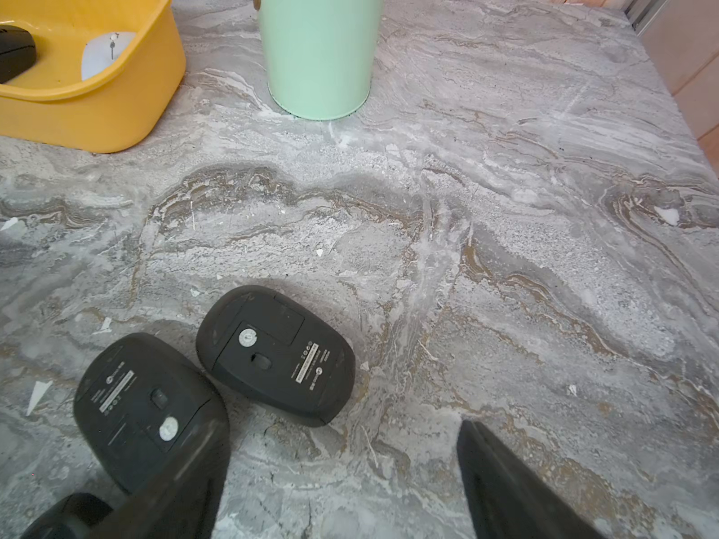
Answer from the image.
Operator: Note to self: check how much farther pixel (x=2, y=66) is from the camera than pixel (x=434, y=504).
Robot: Depth difference is 0.074 m.
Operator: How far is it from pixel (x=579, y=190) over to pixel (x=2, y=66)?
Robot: I get 0.547 m.
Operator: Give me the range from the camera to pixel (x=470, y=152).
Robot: I'd estimate 0.299 m.
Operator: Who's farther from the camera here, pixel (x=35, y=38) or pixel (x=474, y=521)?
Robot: Probably pixel (x=35, y=38).
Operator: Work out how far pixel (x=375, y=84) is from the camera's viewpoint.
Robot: It's roughly 0.326 m from the lens.
